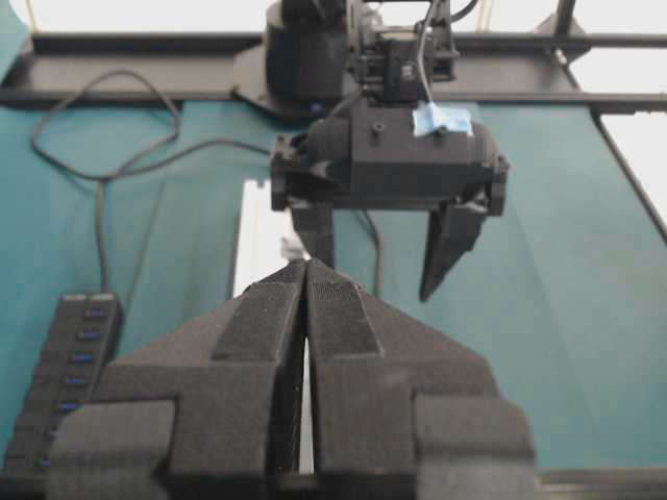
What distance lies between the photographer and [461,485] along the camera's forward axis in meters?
0.069

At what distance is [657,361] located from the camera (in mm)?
486

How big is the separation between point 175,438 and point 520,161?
2.140 ft

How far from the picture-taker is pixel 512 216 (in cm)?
61.1

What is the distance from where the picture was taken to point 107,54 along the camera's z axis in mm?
861

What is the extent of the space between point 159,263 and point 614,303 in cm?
37.4

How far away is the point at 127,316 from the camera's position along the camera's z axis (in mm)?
517

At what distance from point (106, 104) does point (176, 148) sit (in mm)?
135

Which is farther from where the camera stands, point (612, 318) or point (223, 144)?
point (223, 144)

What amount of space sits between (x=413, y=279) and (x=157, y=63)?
48.5 centimetres

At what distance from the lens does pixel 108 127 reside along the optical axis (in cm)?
73.0

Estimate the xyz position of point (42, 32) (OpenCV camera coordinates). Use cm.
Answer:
(-37.2, -28.4, 88.1)

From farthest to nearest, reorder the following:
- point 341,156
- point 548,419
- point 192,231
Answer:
point 192,231 > point 548,419 > point 341,156

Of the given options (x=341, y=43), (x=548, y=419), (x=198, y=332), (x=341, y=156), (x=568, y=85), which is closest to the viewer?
(x=198, y=332)

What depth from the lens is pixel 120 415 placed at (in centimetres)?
7.7

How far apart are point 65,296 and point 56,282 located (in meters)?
0.037

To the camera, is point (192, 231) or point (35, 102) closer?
point (192, 231)

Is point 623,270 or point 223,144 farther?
point 223,144

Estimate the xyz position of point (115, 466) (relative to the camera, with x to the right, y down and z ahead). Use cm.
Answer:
(-2.2, 2.4, 7.1)

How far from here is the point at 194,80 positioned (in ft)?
2.655

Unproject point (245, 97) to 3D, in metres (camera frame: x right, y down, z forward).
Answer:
(-0.085, -0.165, 0.740)

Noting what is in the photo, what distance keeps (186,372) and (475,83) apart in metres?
0.768

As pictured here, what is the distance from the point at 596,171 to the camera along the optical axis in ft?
2.193
